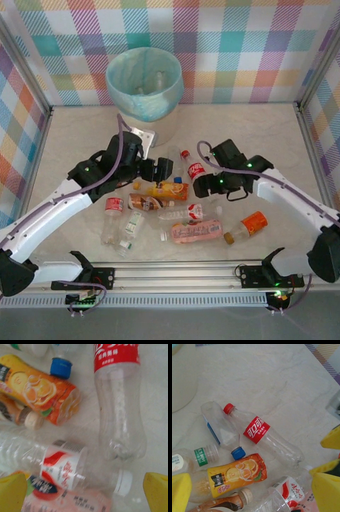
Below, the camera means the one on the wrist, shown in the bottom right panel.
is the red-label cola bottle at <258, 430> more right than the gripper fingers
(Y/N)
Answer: Y
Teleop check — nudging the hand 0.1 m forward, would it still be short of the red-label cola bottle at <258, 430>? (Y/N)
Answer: Y
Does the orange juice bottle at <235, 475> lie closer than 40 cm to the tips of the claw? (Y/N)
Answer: Y
